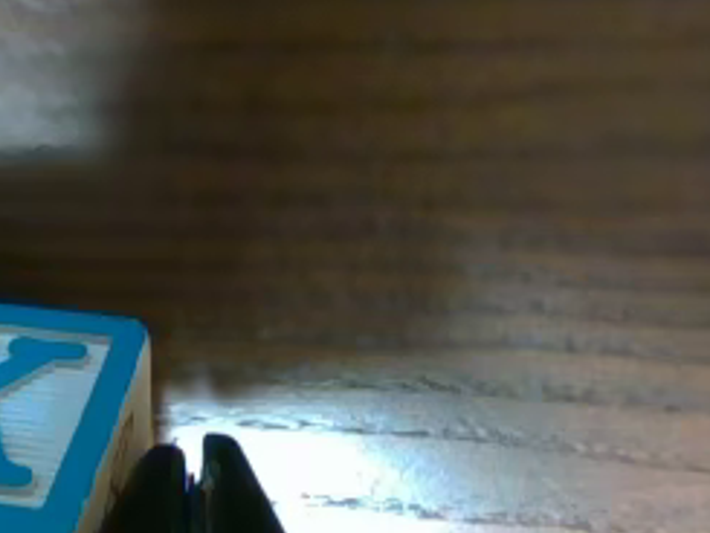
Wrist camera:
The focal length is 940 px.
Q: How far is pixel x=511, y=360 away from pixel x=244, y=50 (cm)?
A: 4.5cm
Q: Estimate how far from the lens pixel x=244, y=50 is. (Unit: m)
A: 0.097m
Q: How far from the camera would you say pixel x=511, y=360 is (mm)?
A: 109mm
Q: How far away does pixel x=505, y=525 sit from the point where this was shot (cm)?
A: 11.6cm
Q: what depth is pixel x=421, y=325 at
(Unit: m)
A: 0.108m
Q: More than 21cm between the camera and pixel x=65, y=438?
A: No
